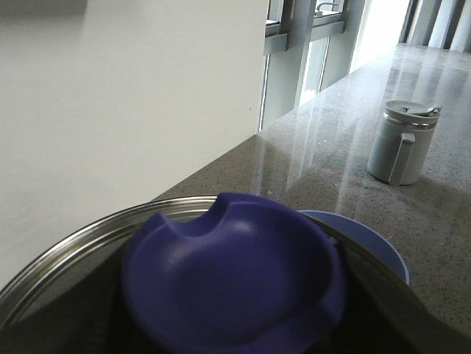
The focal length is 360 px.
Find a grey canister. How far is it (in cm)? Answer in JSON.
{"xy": [406, 128], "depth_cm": 57.6}
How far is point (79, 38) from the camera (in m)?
0.347
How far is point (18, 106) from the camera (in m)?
0.315
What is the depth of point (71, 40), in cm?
34.0
